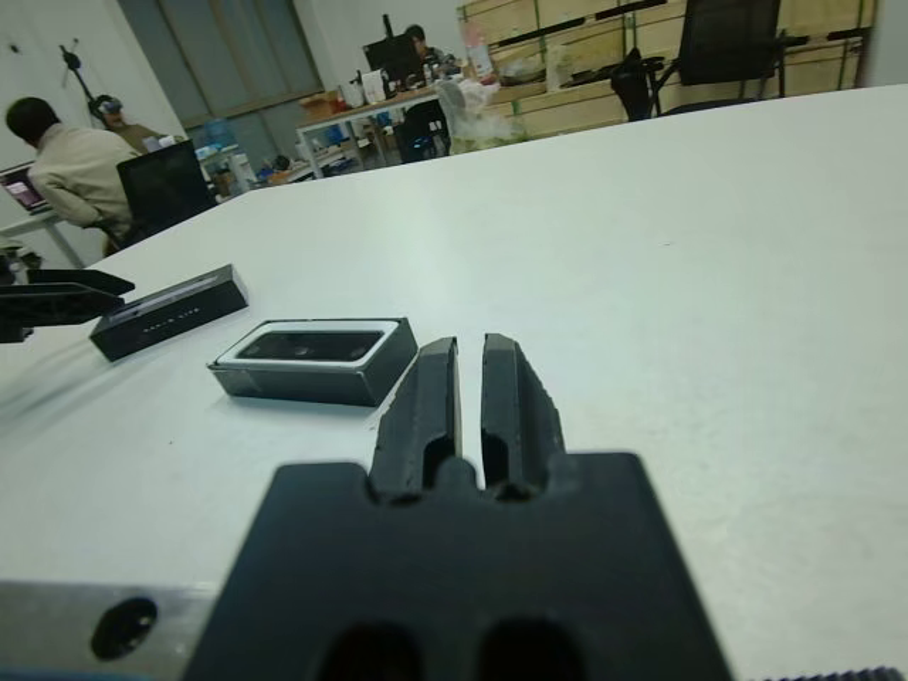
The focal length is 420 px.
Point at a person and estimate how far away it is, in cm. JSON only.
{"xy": [71, 162], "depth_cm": 177.1}
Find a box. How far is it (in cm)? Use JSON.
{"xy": [312, 371], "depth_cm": 20.4}
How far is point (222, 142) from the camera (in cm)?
359.5
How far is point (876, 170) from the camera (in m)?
0.282
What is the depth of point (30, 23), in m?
2.584
